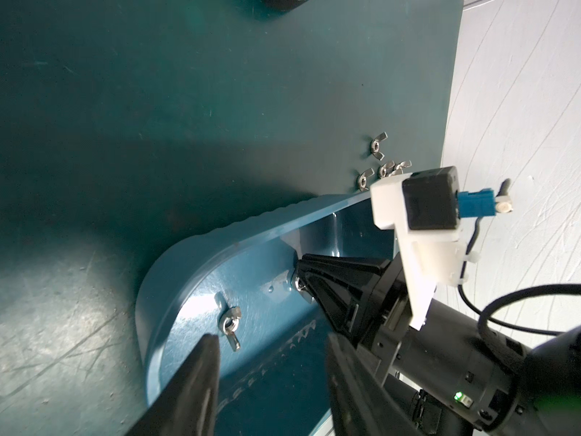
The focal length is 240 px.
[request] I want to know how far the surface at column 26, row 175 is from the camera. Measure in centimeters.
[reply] Roughly 10.2 cm.
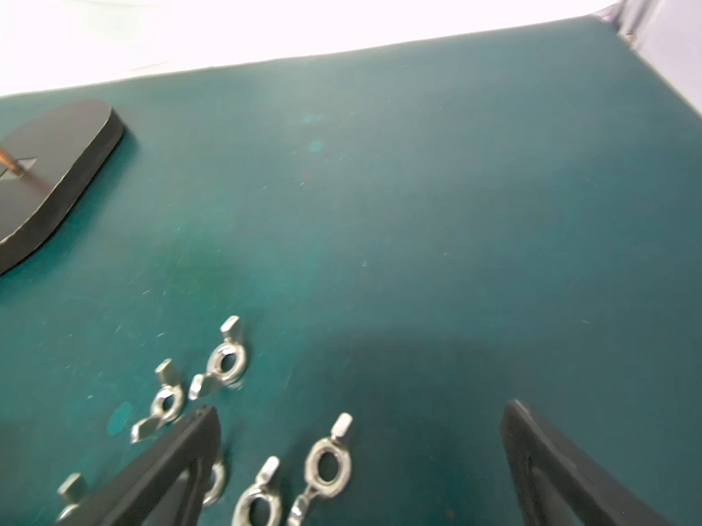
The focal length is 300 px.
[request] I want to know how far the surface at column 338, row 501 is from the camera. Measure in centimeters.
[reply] Roughly 12.8 cm.
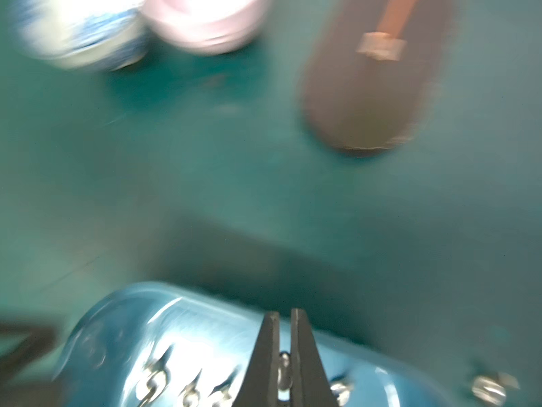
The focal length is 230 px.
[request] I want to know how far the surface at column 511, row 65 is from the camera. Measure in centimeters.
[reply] Roughly 26.3 cm.
